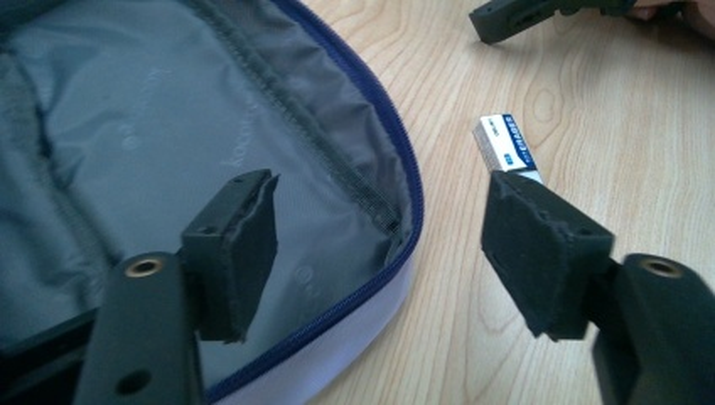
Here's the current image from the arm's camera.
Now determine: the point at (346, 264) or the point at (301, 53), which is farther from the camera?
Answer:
I think the point at (301, 53).
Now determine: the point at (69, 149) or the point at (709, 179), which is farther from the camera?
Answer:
I think the point at (709, 179).
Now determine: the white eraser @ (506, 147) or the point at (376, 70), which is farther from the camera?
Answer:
I think the point at (376, 70).
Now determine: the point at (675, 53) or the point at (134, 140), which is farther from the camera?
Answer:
I think the point at (675, 53).
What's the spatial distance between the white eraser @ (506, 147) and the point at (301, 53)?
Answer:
Estimated: 10.7 cm.
